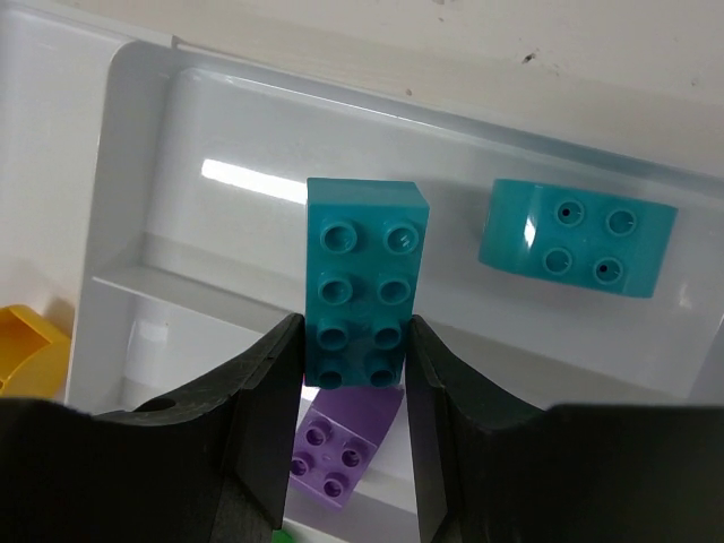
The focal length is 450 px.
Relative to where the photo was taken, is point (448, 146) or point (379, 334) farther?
point (448, 146)

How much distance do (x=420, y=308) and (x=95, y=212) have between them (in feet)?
0.475

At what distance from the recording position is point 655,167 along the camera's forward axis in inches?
5.77

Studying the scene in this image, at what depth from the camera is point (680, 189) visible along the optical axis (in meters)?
0.171

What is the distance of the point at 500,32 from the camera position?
178 mm

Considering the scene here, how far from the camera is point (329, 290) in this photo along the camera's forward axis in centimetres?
13.0

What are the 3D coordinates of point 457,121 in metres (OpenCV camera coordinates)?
(0.033, -0.057, 0.173)

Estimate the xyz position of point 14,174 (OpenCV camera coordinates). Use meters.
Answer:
(-0.188, -0.049, 0.230)

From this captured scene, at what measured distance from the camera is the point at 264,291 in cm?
21.2

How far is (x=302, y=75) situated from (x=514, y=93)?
85 mm

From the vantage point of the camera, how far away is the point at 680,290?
17.8 centimetres

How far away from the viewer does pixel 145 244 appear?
0.219 m

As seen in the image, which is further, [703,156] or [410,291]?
[703,156]

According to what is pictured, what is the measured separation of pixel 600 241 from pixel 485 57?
0.090 m

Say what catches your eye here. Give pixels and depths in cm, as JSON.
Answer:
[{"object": "held teal brick", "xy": [365, 260], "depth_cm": 12.7}]

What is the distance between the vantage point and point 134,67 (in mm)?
179

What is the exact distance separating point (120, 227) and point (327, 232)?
0.132 meters
